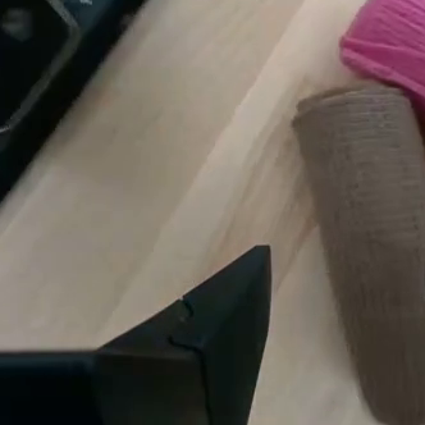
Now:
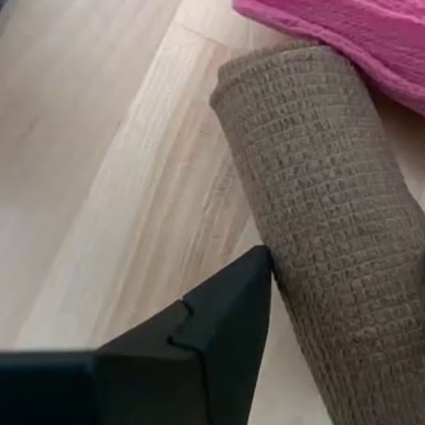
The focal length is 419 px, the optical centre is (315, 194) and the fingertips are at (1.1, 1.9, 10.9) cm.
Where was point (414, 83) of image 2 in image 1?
out of view
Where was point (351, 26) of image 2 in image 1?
out of view
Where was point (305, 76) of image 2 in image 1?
[373, 112]
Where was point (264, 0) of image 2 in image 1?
[365, 54]
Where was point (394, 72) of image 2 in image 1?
out of view
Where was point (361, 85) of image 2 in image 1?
[416, 122]
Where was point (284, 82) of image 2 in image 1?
[355, 116]
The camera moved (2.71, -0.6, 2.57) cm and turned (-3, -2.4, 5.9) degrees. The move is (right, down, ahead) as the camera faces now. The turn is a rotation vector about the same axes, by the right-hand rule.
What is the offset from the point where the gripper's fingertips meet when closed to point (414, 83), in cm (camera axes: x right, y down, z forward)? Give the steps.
In image 1: out of view, so can't triangulate
Depth ≈ 10.3 cm
Right of the camera = (x - centre x) · depth / focal length = (414 - 315) · 10.3 / 419 = 2.4 cm
Down from the camera = (y - centre y) · depth / focal length = (83 - 194) · 10.3 / 419 = -2.7 cm
Offset = (right, down, depth) - fingertips = (2.4, -2.7, 10.3) - (1.1, 1.9, 10.9) = (1.3, -4.6, -0.6) cm
Is that point where the fingertips would close? no
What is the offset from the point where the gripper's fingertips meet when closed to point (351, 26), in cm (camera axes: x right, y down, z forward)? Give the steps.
In image 1: out of view, so can't triangulate
Depth ≈ 9.9 cm
Right of the camera = (x - centre x) · depth / focal length = (351 - 315) · 9.9 / 419 = 0.9 cm
Down from the camera = (y - centre y) · depth / focal length = (26 - 194) · 9.9 / 419 = -4.0 cm
Offset = (right, down, depth) - fingertips = (0.9, -4.0, 9.9) - (1.1, 1.9, 10.9) = (-0.2, -5.9, -1.0) cm
Is that point where the fingertips would close? no
